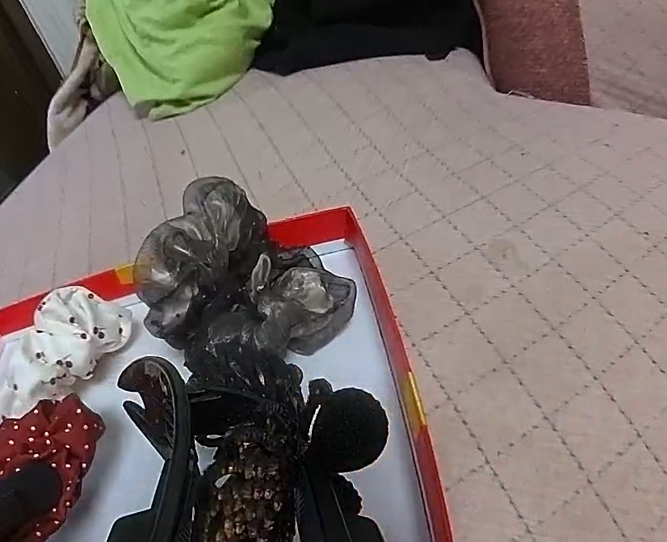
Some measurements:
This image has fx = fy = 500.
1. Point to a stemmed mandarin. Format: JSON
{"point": null}
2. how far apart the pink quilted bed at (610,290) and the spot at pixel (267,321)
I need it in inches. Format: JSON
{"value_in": 7.4}
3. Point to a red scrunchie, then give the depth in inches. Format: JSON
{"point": [46, 450], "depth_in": 6.5}
